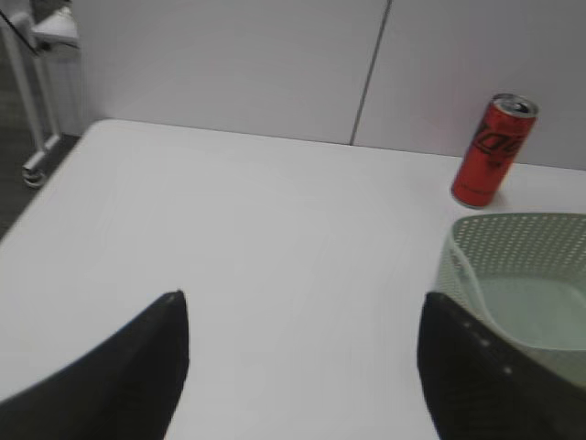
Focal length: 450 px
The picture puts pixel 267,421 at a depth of 0.355 m.
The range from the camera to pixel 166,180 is 0.560 m.
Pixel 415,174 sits 0.649 m from the camera.
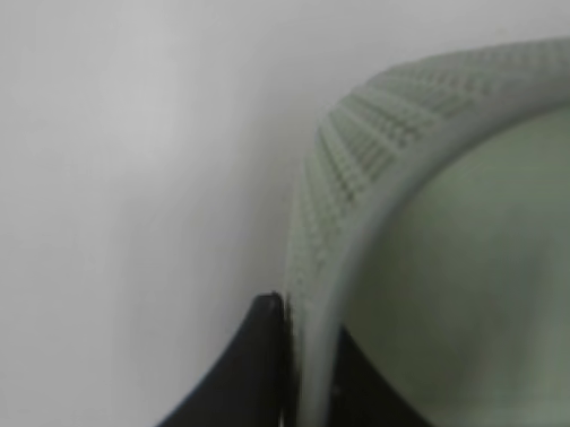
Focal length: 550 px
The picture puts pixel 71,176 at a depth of 0.198 m.
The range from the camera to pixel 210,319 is 0.214 m.
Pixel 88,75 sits 0.191 m from the camera.
